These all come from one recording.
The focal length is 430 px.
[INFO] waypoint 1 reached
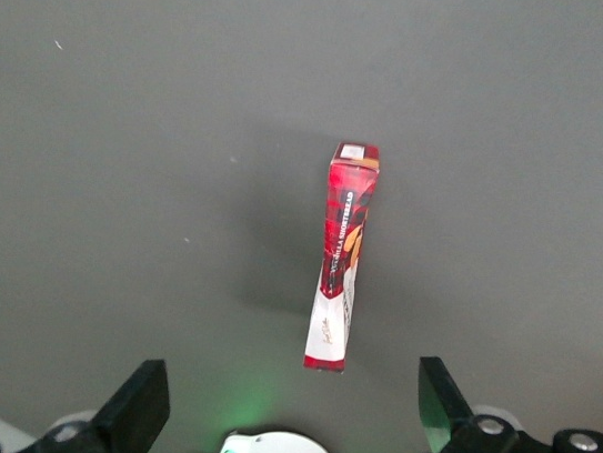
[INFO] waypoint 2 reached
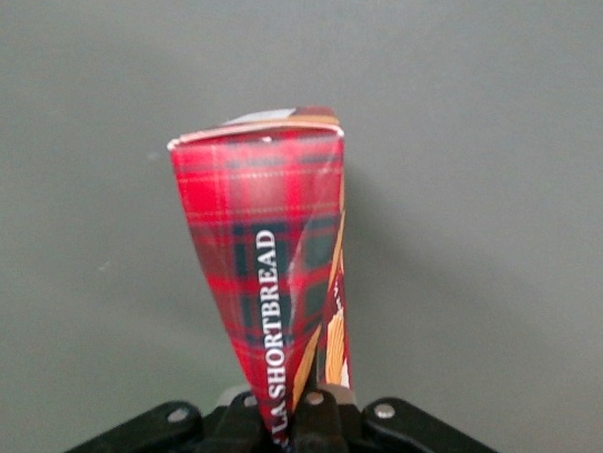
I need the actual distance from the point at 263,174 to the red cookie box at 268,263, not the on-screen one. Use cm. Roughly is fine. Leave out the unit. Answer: 2
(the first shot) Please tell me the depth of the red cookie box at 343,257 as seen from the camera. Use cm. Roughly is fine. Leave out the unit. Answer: 38
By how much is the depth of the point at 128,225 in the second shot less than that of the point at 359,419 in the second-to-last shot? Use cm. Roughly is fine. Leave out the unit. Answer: 20
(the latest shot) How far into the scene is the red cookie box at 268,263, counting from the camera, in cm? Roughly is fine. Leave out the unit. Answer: 10
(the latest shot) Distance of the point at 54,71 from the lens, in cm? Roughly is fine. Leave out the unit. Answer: 33
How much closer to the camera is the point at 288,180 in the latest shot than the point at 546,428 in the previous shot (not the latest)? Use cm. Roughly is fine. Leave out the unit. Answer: 45
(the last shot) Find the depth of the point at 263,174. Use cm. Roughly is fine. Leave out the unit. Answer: 9
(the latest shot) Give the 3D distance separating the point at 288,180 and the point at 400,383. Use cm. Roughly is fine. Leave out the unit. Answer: 34
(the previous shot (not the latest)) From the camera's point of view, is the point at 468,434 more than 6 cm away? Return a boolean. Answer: True
